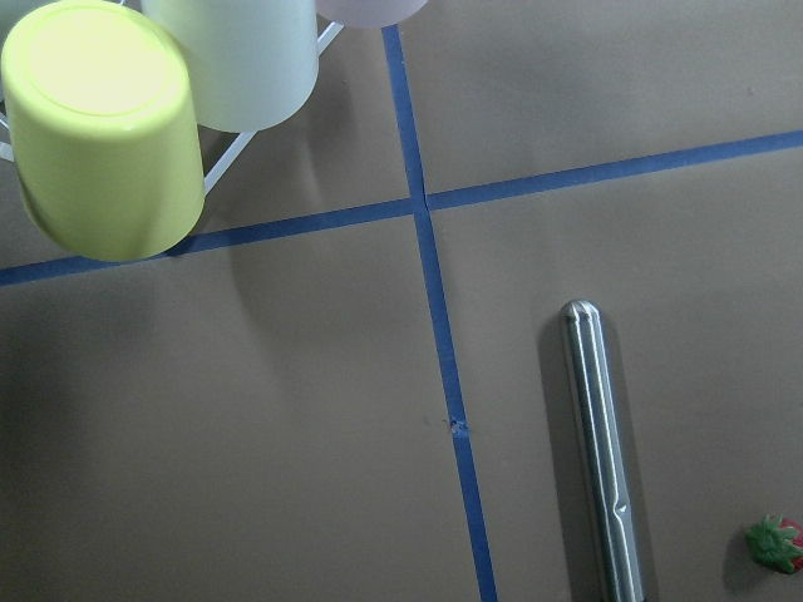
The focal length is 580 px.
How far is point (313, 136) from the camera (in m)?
0.34
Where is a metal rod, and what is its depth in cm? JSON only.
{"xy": [584, 339], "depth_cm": 32.9}
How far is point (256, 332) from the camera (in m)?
0.34
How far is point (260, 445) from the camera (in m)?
0.34
